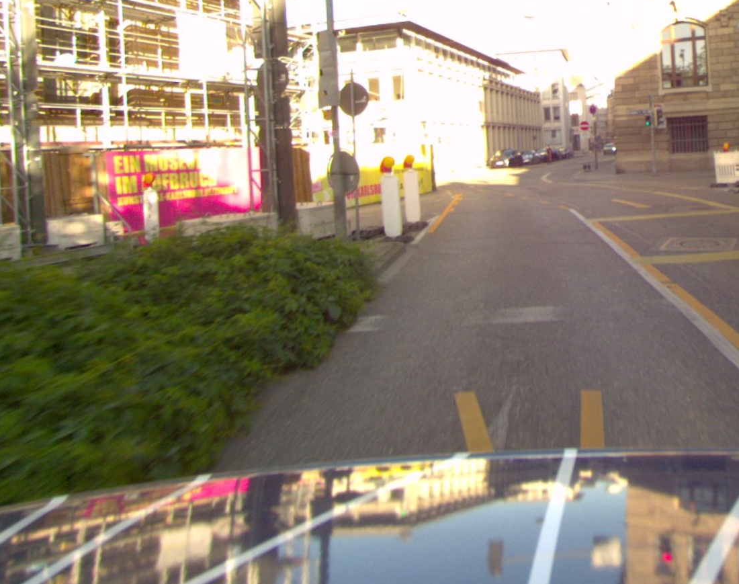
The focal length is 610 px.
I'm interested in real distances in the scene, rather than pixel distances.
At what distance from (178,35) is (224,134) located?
3751 millimetres

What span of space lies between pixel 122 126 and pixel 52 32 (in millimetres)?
4078

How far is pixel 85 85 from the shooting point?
69.0ft

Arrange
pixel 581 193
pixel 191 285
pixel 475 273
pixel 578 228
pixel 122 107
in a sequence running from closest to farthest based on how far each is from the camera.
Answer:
1. pixel 191 285
2. pixel 475 273
3. pixel 578 228
4. pixel 122 107
5. pixel 581 193

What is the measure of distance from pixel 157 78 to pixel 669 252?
1574 centimetres

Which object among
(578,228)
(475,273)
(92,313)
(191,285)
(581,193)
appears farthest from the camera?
(581,193)

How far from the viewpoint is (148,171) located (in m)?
14.8

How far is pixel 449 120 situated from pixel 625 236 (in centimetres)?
3898

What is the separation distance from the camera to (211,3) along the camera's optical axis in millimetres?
23788

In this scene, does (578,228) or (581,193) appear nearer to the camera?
(578,228)

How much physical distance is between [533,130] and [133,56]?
59009mm

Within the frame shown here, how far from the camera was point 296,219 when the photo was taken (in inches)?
390

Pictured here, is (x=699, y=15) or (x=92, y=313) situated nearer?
(x=92, y=313)

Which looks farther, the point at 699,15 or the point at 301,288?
the point at 699,15

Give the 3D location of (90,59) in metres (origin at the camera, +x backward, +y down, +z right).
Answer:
(-20.86, -7.07, -8.00)

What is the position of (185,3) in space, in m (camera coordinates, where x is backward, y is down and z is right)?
(-23.01, -10.09, -6.30)

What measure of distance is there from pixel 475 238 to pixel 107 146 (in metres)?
11.8

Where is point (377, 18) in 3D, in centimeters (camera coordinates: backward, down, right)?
(-4569, -2030, 28)

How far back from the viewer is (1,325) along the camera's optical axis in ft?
12.9

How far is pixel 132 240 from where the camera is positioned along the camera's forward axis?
578 inches

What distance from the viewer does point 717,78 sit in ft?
80.9

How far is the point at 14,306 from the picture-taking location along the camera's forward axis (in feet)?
13.7

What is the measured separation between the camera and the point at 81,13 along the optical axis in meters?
19.5
